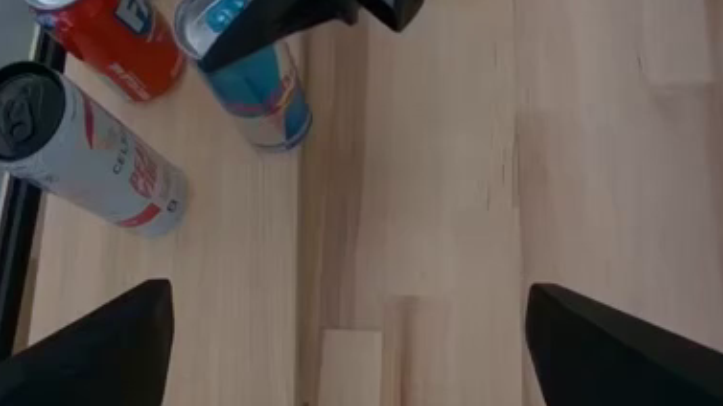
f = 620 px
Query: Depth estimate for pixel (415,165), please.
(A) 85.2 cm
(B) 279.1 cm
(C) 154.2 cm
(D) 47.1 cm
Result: D
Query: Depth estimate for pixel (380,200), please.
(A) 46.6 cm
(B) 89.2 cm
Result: A
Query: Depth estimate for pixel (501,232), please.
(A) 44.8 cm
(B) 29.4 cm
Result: A
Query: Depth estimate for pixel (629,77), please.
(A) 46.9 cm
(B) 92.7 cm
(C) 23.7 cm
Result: A
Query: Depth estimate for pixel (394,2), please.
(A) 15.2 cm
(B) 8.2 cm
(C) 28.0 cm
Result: C
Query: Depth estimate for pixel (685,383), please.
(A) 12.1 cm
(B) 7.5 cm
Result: B
